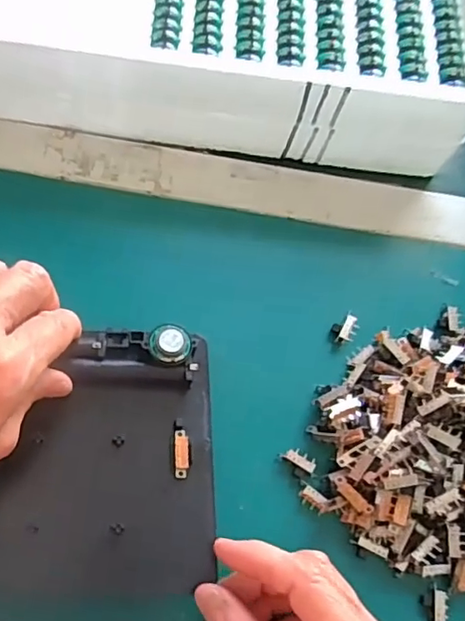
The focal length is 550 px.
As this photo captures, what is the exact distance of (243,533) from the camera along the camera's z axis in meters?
0.281

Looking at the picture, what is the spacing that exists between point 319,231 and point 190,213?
0.272 feet

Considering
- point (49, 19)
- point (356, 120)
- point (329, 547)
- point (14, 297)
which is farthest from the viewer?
point (356, 120)

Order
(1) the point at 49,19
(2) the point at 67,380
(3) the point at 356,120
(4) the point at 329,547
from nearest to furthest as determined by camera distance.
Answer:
(2) the point at 67,380
(4) the point at 329,547
(1) the point at 49,19
(3) the point at 356,120

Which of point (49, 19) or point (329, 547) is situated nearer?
point (329, 547)

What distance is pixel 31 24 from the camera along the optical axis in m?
0.333

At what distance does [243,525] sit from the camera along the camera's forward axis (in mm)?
282

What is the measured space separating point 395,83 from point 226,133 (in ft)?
0.332

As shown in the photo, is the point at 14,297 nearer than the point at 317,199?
Yes

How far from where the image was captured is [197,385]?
28.8 centimetres

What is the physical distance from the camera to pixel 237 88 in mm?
362

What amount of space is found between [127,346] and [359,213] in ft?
0.625

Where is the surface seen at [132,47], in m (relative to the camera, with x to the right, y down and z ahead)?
(-0.065, -0.153, 0.351)

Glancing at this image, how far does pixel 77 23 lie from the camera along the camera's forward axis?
1.143 feet

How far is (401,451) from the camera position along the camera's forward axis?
0.296 meters

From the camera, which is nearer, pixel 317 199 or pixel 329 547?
pixel 329 547

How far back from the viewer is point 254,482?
29.4cm

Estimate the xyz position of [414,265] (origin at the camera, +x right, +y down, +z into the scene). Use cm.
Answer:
(10.7, -2.2, 38.5)

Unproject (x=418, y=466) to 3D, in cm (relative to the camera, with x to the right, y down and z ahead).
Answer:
(8.9, 8.1, 29.2)

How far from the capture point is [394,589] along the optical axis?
0.285 metres

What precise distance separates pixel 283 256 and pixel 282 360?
0.070m

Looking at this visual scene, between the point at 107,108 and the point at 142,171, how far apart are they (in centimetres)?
4.4

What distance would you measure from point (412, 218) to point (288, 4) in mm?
156
